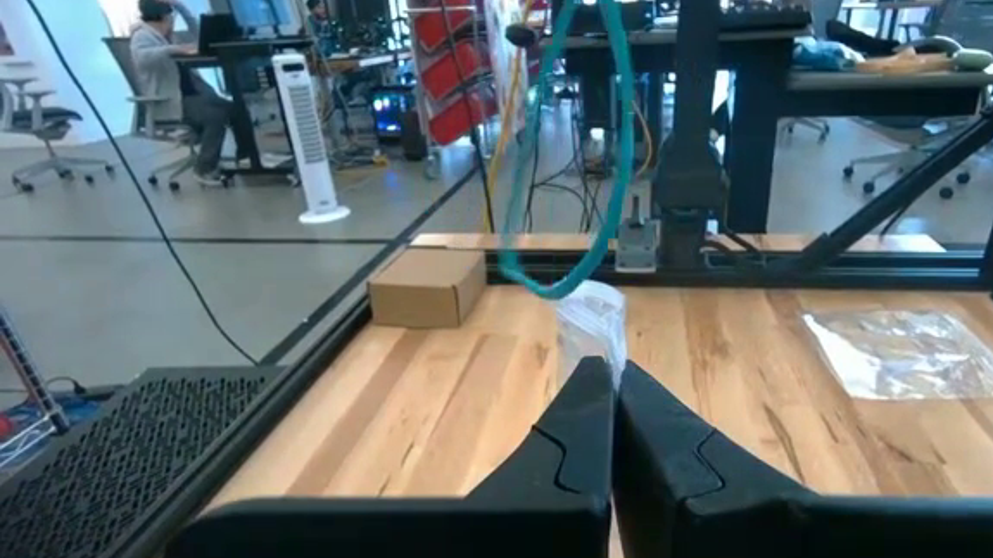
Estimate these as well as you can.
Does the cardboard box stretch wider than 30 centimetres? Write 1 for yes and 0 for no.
0
